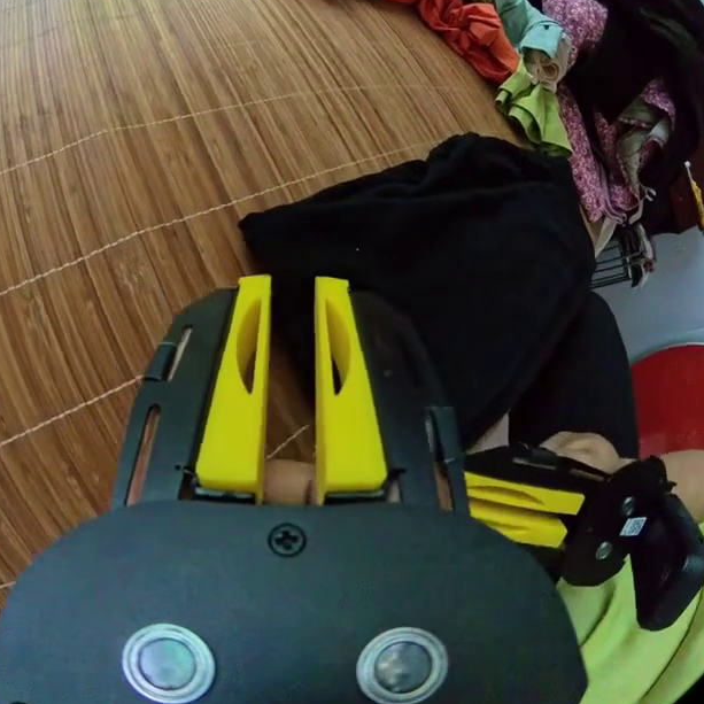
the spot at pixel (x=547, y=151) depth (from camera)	0.458m
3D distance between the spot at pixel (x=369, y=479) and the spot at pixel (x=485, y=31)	0.596m
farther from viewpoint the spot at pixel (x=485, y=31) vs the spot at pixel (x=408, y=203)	the spot at pixel (x=485, y=31)
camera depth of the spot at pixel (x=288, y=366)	0.194m
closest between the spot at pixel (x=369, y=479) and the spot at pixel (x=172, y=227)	the spot at pixel (x=369, y=479)
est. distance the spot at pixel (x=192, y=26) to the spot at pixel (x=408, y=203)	0.230m
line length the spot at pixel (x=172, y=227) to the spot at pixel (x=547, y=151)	0.616m
